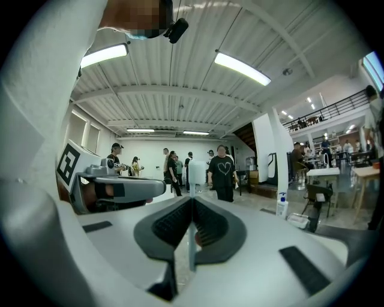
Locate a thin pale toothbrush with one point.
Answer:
(197, 174)

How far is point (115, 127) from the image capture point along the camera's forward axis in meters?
2.621

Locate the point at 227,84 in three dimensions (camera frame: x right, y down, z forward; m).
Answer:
(0.666, -1.329, 1.459)

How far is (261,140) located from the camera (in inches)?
97.18

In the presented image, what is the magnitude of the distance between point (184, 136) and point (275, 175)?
11.079 ft

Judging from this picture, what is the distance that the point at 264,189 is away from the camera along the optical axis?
2209 mm

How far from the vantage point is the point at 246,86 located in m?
1.434

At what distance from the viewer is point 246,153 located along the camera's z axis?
3.677 m

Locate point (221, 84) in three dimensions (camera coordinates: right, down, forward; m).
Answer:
(0.547, -1.323, 1.473)

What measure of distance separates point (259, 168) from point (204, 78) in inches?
109.01

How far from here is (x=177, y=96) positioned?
1.752 m

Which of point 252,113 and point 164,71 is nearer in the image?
point 164,71

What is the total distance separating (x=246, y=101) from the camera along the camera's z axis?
1811 millimetres

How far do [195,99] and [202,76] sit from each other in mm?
557

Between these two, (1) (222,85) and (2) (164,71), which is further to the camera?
(1) (222,85)

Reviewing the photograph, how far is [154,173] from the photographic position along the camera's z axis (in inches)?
142.09

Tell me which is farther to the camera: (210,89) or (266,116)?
(266,116)

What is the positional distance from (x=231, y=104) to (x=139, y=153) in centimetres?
379.9
